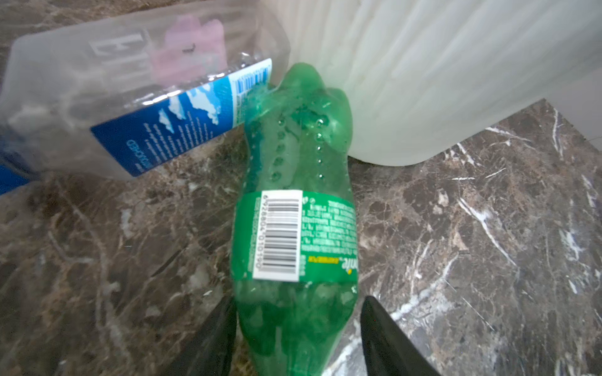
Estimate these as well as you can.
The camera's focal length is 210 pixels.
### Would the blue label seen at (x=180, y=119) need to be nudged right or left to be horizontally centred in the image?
right

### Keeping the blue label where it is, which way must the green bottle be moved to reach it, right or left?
left

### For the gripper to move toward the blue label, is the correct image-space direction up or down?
up

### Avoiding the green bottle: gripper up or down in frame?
down

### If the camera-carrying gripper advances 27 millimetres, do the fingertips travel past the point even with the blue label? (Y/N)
N

